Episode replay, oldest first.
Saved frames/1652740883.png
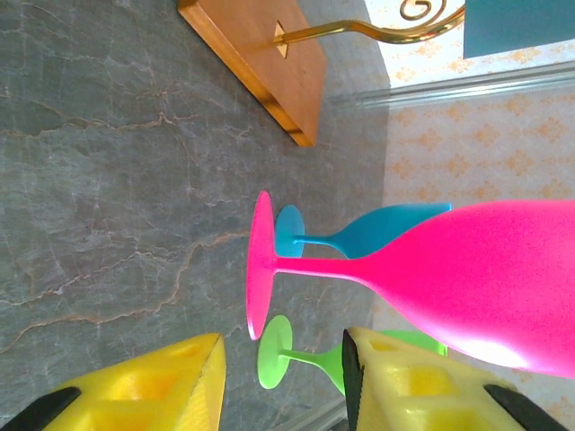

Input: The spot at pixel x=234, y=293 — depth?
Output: approx. 30.9 cm
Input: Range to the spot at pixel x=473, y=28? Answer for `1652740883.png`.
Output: approx. 16.0 cm
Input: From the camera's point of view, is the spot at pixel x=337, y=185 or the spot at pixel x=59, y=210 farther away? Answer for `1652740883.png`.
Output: the spot at pixel x=337, y=185
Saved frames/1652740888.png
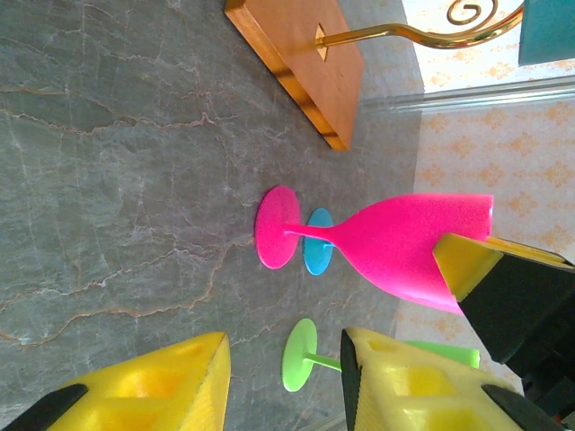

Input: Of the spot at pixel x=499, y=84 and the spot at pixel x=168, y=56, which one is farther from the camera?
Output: the spot at pixel x=499, y=84
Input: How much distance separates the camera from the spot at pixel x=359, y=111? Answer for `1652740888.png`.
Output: approx. 49.2 cm
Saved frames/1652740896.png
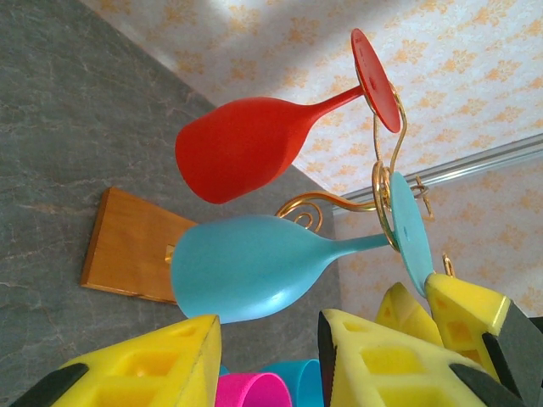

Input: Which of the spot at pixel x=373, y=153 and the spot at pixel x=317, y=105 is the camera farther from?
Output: the spot at pixel x=373, y=153
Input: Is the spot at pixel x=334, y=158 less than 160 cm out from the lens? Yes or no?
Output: yes
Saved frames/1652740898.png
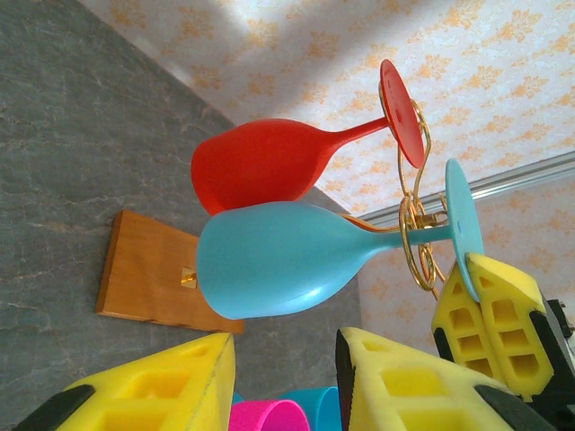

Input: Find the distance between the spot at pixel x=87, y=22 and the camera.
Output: approx. 47.1 cm
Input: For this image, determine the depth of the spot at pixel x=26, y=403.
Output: approx. 30.8 cm
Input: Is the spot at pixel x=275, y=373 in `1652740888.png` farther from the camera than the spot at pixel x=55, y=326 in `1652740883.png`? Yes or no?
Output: yes
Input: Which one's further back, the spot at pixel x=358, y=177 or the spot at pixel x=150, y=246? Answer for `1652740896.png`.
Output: the spot at pixel x=358, y=177
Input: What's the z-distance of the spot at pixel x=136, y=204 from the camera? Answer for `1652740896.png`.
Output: approx. 42.7 cm
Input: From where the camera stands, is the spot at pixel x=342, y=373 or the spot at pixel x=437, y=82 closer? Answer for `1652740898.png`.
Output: the spot at pixel x=342, y=373
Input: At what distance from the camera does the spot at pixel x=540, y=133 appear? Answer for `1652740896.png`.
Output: approx. 76.4 cm
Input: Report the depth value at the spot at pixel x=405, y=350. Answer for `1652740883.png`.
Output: approx. 7.7 cm
